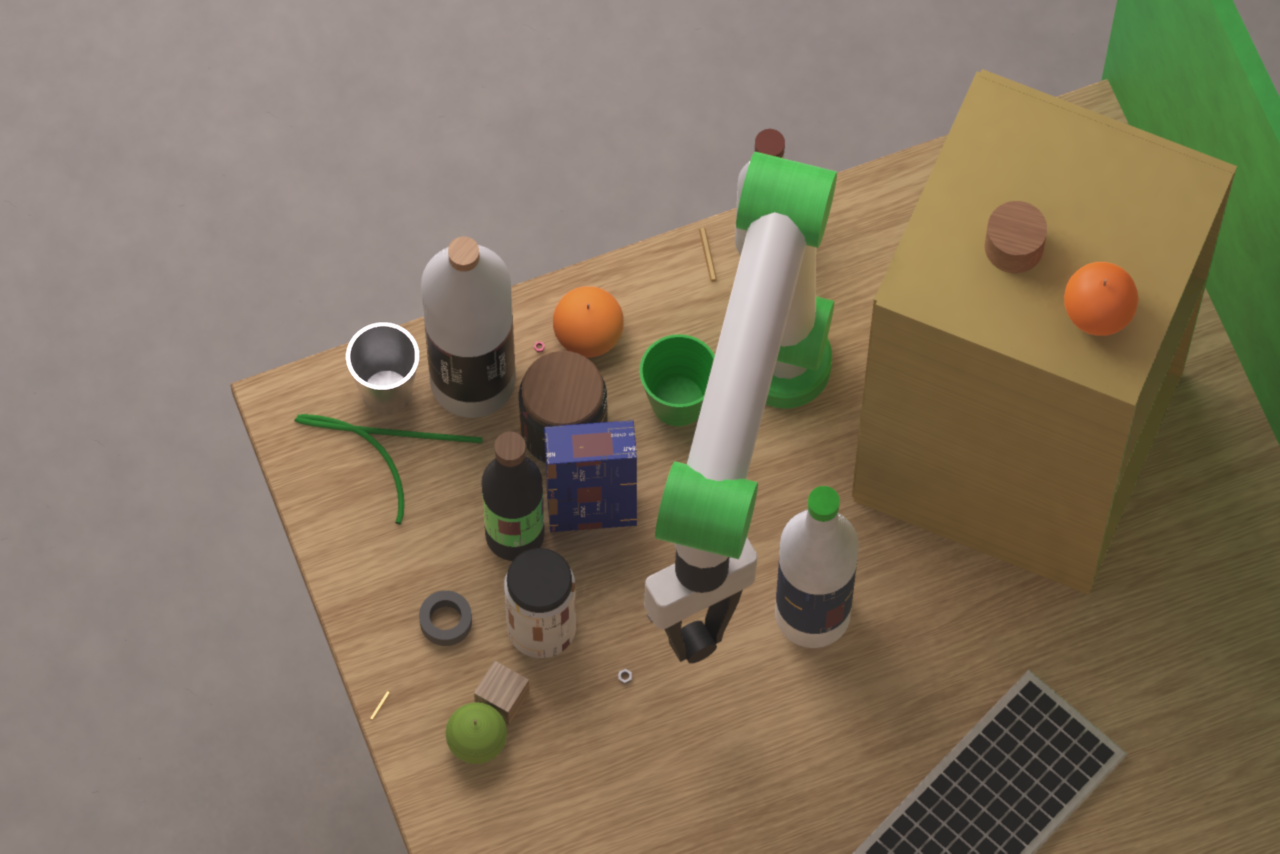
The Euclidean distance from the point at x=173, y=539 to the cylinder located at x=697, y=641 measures 121 cm.
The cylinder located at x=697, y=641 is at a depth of 479 cm.
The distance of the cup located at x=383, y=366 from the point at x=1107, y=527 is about 75 cm.
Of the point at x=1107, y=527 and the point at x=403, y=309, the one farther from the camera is the point at x=403, y=309.
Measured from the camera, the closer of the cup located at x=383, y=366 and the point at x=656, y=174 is the cup located at x=383, y=366.
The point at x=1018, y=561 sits 498 cm from the camera.
